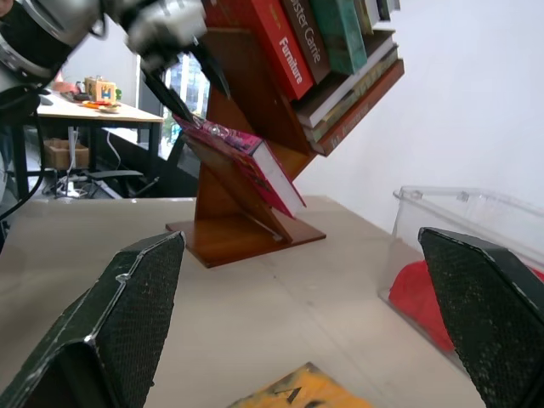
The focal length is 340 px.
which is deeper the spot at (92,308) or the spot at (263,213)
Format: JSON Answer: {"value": "spot at (263,213)"}
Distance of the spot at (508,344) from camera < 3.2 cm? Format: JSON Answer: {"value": false}
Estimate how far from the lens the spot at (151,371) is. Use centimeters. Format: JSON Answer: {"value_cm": 7.6}
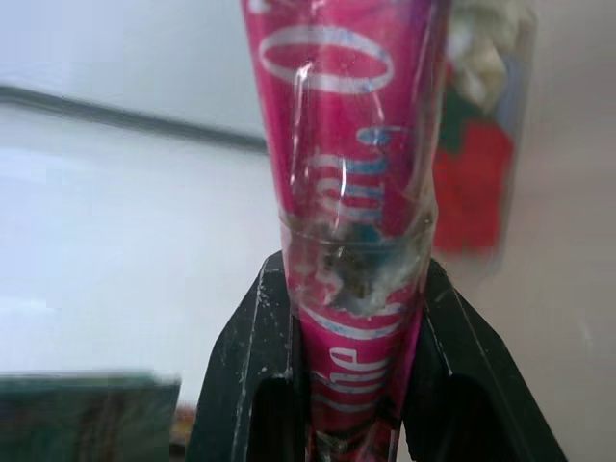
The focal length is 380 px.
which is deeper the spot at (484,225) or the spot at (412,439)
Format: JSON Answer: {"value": "spot at (484,225)"}
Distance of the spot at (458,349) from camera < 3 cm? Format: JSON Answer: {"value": false}
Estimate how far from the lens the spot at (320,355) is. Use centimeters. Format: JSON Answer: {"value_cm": 6.3}
